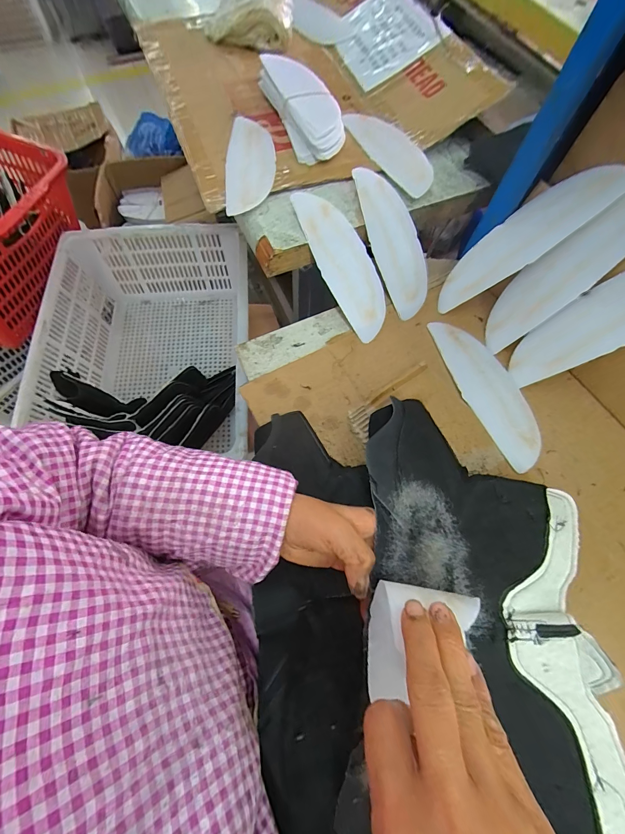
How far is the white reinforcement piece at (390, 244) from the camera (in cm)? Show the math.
Edge pixels: (364, 168), (410, 318)
True size ~ 22.4 cm
Apparent size = sqrt((410 - 364)**2 + (318 - 168)**2) = 157 px
Focal length ~ 340 px
Distance = focal length * true size / apparent size = 340 * 22.4 / 157 = 48.5 cm
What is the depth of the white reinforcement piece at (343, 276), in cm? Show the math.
Edge pixels: (300, 191), (372, 341)
True size ~ 22.8 cm
Apparent size = sqrt((372 - 300)**2 + (341 - 191)**2) = 166 px
Distance = focal length * true size / apparent size = 340 * 22.8 / 166 = 46.7 cm
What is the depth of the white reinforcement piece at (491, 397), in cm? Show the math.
Edge pixels: (435, 322), (536, 464)
True size ~ 22.0 cm
Apparent size = sqrt((536 - 435)**2 + (464 - 322)**2) = 174 px
Distance = focal length * true size / apparent size = 340 * 22.0 / 174 = 43.0 cm
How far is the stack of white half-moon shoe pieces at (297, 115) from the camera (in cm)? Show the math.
Edge pixels: (271, 54), (326, 161)
True size ~ 18.5 cm
Apparent size = sqrt((326 - 271)**2 + (161 - 54)**2) = 120 px
Distance = focal length * true size / apparent size = 340 * 18.5 / 120 = 52.4 cm
